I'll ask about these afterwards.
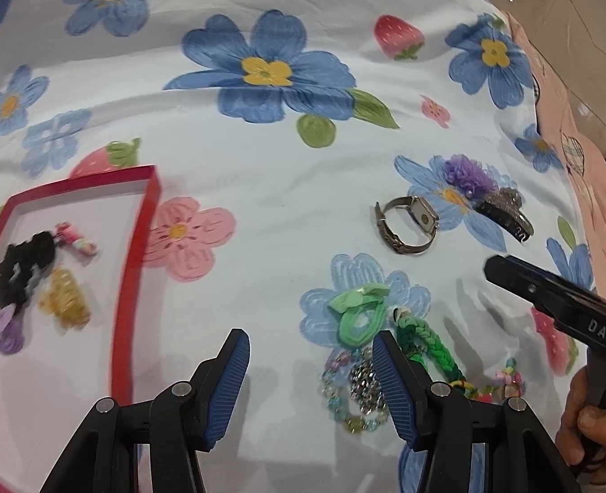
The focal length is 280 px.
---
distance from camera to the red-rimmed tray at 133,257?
16.4 cm
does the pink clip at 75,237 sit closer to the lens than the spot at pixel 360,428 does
no
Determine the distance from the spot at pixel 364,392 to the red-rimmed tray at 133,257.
18.1 cm
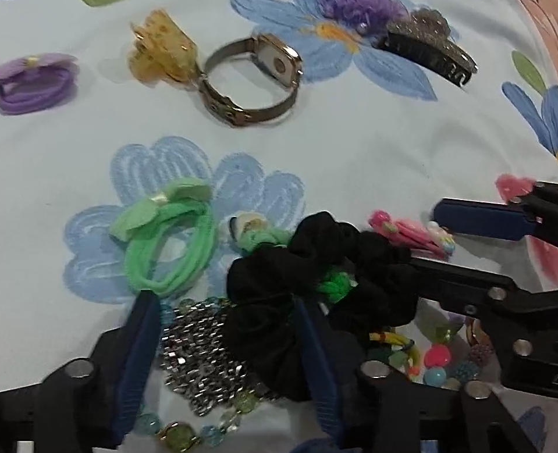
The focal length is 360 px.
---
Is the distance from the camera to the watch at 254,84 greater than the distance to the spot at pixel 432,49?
no
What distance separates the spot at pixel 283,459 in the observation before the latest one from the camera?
12.6 cm
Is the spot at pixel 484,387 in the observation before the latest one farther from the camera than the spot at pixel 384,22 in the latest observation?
no
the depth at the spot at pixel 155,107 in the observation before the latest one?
26.6 cm
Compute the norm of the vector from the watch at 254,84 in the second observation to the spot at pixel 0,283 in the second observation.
16.7 cm
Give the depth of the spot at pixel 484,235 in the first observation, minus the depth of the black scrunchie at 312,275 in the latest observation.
13.5 cm
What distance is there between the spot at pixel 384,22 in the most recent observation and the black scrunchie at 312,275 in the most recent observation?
24.2 cm
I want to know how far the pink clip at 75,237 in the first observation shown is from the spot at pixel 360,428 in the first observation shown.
26.3 cm
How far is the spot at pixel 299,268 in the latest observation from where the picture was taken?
12.4 cm
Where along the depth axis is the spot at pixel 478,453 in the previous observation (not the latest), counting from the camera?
13.1 cm
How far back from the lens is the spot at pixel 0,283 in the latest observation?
11.1 cm
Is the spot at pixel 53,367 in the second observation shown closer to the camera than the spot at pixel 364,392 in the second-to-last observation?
yes
